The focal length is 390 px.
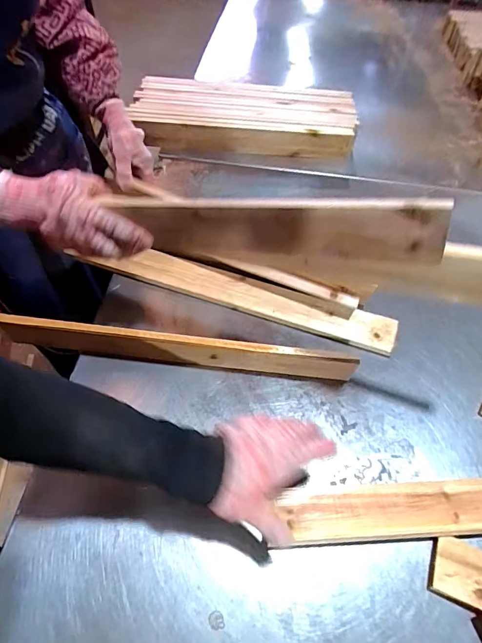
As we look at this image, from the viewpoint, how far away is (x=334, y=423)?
0.532m

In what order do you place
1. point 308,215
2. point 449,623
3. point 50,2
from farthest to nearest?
point 50,2
point 449,623
point 308,215

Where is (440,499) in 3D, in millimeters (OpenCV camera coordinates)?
(235, 211, 462)

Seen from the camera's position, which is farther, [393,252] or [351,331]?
[351,331]

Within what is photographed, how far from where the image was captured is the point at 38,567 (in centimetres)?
42.5

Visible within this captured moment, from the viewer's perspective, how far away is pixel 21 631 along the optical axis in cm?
39.5

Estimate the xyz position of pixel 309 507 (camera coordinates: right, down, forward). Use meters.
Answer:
(0.079, 0.216, 0.456)

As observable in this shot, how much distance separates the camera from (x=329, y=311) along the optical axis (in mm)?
609

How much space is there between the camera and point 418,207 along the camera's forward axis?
339 millimetres

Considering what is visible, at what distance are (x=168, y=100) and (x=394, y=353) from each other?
0.716 m

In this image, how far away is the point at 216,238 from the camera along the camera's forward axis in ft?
1.435

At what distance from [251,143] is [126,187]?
284 mm

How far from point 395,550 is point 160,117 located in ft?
2.894

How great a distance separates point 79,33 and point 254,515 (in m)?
0.697

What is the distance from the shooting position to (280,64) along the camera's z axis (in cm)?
132.2

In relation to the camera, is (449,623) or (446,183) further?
(446,183)

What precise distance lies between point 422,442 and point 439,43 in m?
1.266

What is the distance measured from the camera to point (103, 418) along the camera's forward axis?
1.129ft

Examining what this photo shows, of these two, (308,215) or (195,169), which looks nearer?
(308,215)

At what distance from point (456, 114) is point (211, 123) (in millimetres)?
613

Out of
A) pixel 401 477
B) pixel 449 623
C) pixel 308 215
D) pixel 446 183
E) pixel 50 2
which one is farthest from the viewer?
pixel 446 183

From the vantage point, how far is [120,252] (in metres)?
0.485

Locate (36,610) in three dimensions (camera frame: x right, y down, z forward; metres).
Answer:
(-0.212, 0.300, 0.407)
